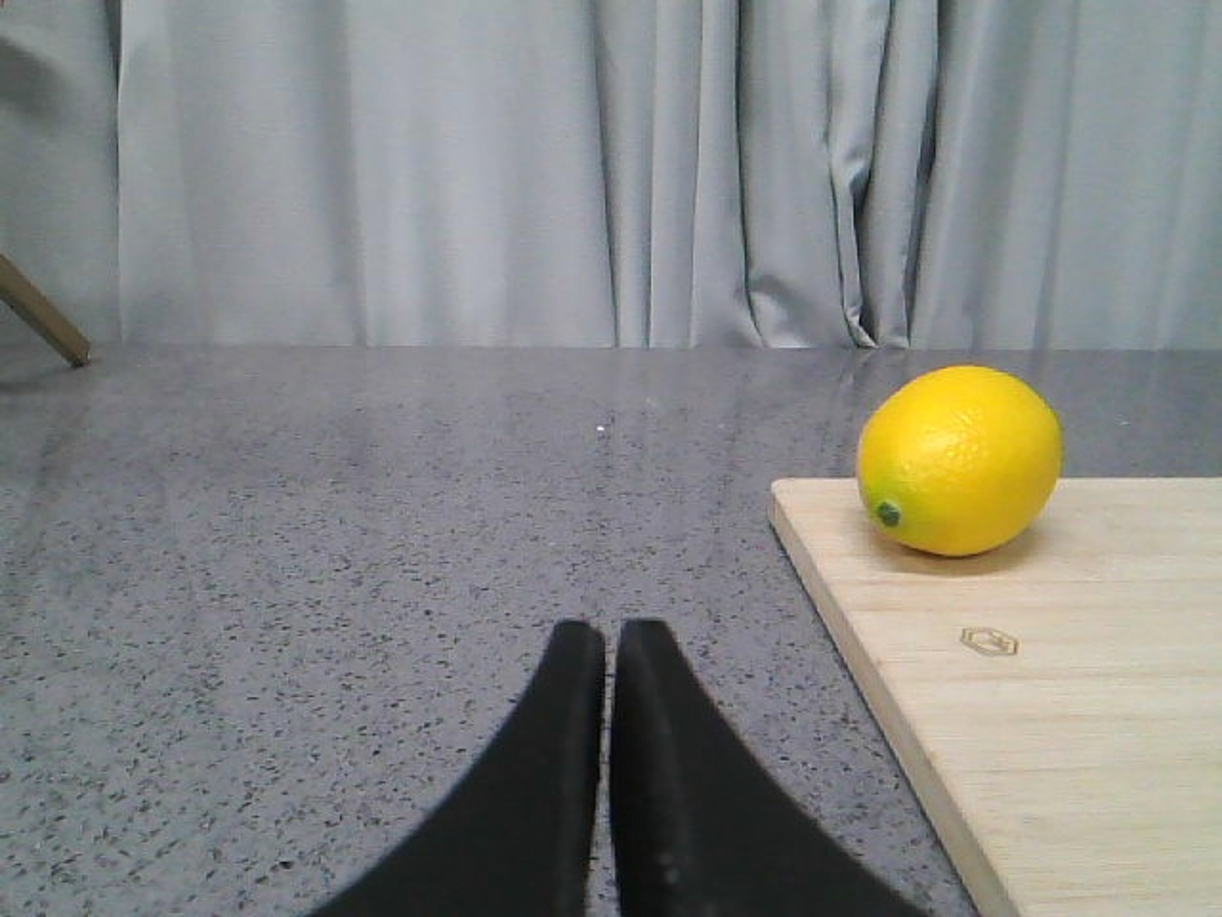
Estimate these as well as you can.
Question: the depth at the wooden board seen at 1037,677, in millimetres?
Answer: It's 282 millimetres away.

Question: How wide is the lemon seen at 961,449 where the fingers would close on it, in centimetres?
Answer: Close to 7.1 centimetres.

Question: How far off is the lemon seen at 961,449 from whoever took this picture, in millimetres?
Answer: It's 328 millimetres away.

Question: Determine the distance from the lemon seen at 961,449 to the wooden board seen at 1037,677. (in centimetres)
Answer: roughly 8.1 centimetres

